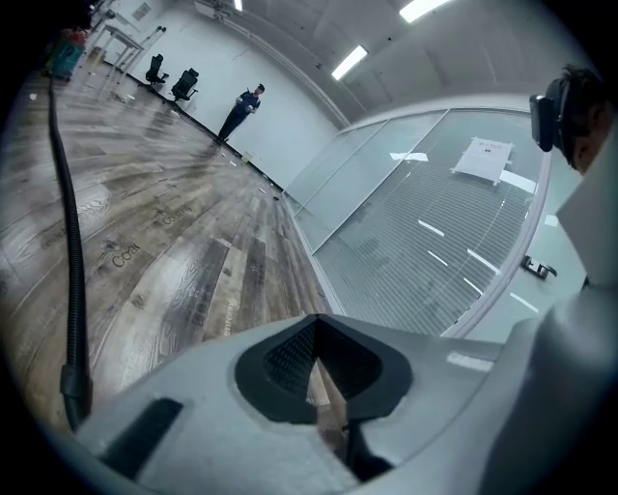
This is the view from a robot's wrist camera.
distance from camera to point column 293, row 147 (cm)	374.4
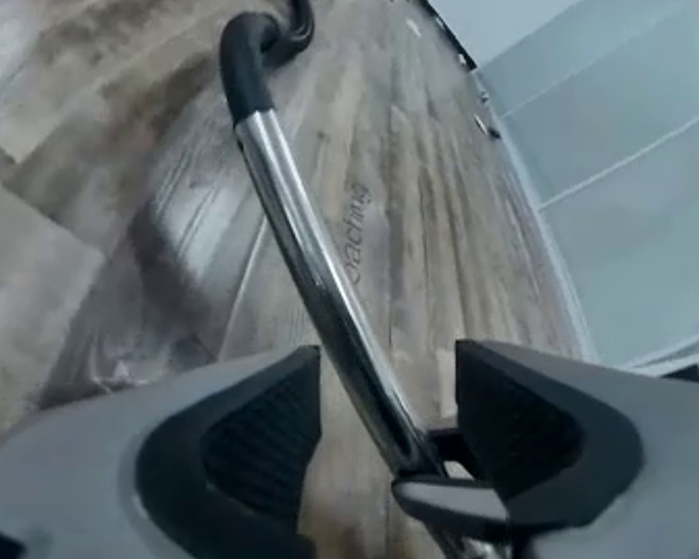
distance from camera to point column 635, row 335 (cm)	122.6
